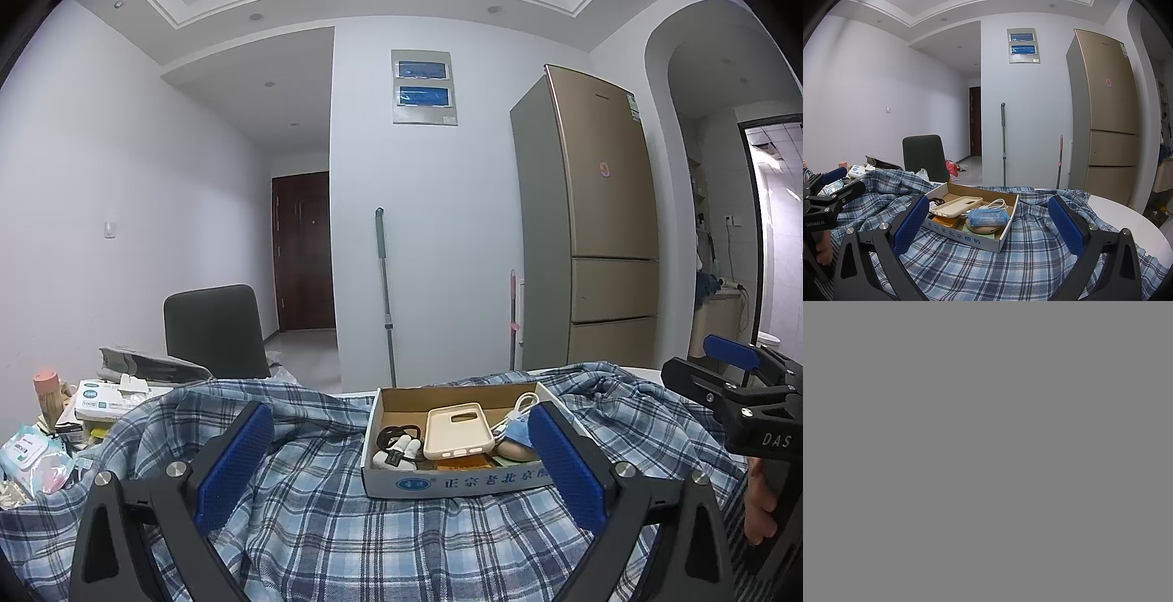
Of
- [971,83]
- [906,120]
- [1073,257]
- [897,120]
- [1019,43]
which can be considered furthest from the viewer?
[971,83]

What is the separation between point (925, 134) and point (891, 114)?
2.835 ft

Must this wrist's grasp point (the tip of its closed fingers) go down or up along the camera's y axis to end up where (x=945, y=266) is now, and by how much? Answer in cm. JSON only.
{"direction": "down", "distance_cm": 15.8}

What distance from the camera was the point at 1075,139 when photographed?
114.9 cm

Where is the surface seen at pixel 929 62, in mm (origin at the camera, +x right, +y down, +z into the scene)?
(-1122, -1772, 2171)

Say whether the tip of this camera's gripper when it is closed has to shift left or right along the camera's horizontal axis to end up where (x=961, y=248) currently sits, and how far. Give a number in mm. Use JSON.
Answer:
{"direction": "left", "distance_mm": 52}

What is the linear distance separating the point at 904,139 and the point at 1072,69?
1.63 meters

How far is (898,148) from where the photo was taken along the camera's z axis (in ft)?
5.88

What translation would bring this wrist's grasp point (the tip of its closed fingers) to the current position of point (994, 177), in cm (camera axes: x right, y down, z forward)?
(7.1, 21.0, 141.6)

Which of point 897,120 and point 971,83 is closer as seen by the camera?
point 897,120

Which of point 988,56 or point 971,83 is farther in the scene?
point 971,83

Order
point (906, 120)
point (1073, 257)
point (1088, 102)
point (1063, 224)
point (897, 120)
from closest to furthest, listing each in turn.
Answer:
point (1063, 224) → point (1073, 257) → point (1088, 102) → point (897, 120) → point (906, 120)

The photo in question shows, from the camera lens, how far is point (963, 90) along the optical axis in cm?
373.0

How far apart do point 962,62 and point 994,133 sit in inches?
93.01

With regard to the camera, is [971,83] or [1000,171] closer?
[1000,171]

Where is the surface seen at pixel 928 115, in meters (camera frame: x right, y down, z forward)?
(-1.101, -0.734, 2.433)

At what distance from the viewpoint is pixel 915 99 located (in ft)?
6.72

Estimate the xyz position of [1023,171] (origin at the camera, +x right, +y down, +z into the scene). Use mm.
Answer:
(376, 174, 1442)

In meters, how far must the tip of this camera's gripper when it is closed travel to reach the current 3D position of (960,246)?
0.19

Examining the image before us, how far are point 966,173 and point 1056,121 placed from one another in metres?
2.18

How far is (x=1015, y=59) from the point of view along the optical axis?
48.93 inches

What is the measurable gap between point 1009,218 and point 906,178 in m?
0.36

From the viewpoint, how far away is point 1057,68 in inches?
44.93

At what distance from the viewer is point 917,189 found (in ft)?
1.35

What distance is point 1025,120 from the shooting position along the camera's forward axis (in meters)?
1.35

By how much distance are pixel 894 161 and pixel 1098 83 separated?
243.1cm

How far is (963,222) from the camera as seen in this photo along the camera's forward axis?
0.31 m
